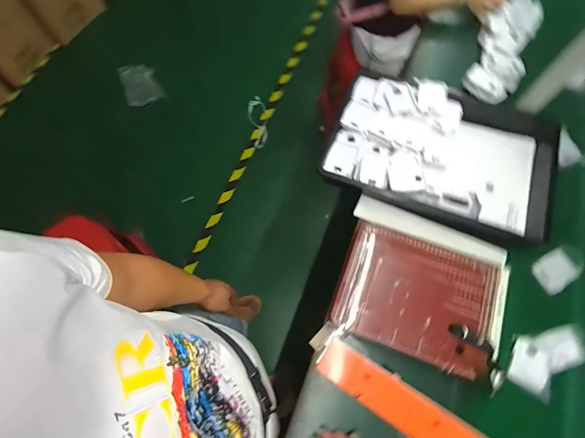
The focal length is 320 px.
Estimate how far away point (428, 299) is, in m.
0.705
